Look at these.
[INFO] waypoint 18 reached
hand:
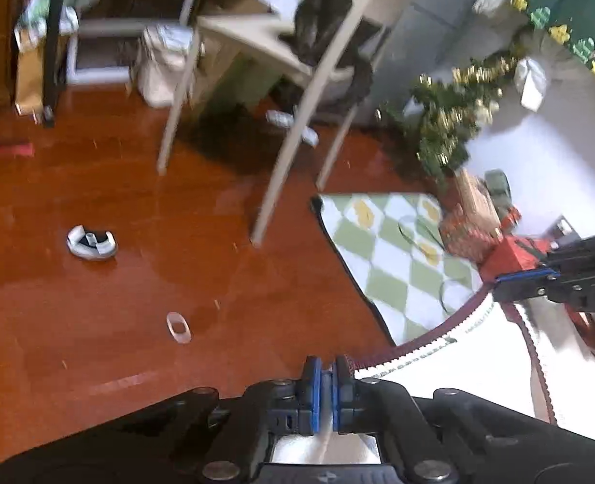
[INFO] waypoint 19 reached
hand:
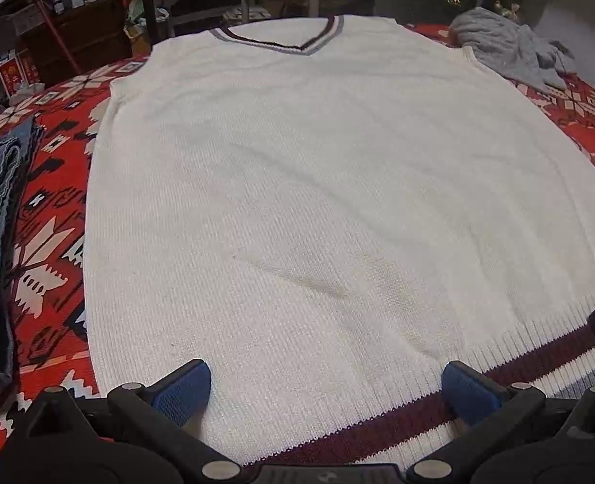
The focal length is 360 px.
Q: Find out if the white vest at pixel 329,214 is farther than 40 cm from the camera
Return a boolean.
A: false
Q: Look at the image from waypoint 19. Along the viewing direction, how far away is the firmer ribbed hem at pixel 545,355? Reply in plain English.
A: Roughly 14.2 cm from the viewpoint.
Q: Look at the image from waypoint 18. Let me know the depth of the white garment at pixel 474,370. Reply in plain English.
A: Maybe 19.3 cm.
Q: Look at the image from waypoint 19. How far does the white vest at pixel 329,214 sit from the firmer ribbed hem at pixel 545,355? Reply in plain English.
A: Roughly 13.9 cm.
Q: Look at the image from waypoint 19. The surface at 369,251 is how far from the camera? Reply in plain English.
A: About 18.2 cm.
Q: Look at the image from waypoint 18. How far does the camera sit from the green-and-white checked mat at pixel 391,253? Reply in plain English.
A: 103.4 cm, roughly.
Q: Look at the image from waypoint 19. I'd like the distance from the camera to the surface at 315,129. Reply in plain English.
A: Around 25.9 cm.
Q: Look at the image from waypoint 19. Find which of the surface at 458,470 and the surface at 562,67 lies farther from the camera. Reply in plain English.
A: The surface at 562,67 is more distant.
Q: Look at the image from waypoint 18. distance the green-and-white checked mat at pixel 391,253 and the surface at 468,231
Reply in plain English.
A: Roughly 28.8 cm.
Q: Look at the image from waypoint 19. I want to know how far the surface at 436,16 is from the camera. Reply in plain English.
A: Maybe 142.6 cm.
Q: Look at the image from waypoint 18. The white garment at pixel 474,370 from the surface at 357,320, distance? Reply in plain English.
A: That's roughly 66.0 cm.
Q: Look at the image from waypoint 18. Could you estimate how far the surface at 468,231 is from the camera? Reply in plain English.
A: It's about 107.2 cm away.
